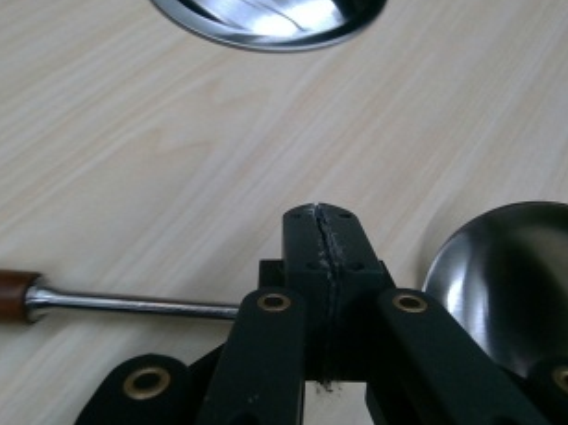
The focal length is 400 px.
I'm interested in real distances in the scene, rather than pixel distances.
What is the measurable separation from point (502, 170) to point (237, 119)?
12.5cm

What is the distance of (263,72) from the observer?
0.651 feet

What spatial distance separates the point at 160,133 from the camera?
0.577 feet

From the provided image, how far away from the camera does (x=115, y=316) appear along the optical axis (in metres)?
0.14

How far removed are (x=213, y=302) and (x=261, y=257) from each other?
0.97 inches

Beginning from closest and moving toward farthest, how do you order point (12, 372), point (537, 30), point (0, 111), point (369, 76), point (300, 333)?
point (300, 333) < point (12, 372) < point (0, 111) < point (369, 76) < point (537, 30)

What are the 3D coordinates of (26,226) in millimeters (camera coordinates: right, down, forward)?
(-98, 5, 151)

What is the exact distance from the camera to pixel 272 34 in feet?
0.69

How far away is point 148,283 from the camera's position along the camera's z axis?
0.15 meters

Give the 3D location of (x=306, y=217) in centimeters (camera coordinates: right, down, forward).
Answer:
(0.5, 0.1, 9.7)

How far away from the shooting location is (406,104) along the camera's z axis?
0.654 ft

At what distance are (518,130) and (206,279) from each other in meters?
0.17

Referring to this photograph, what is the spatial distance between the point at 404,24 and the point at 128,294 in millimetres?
201

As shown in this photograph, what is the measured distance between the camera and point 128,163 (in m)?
0.17

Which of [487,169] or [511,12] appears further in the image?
[511,12]

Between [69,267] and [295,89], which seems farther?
[295,89]

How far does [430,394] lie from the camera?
0.05 metres

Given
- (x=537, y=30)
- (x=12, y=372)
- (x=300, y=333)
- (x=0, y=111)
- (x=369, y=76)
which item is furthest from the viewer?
(x=537, y=30)

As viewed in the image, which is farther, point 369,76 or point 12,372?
point 369,76

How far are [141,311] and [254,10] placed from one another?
16.5 cm

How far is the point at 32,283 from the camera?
0.13m

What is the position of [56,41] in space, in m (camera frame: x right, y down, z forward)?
(-0.111, -0.083, 0.193)
